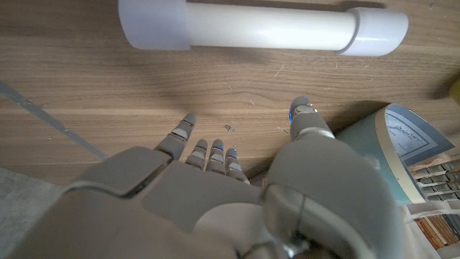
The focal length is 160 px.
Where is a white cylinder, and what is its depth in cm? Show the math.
Pixel: (223, 25)
Opposite edges: (187, 23), (353, 32)
Size in pixels = sqrt((353 - 187)**2 + (32 - 23)**2) = 166 px
Physical size ~ 13.4 cm
Depth = focal length * physical size / size in pixels = 160 * 13.4 / 166 = 12.9 cm
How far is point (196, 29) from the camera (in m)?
0.12
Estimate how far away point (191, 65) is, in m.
0.17
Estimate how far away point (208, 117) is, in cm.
25.4
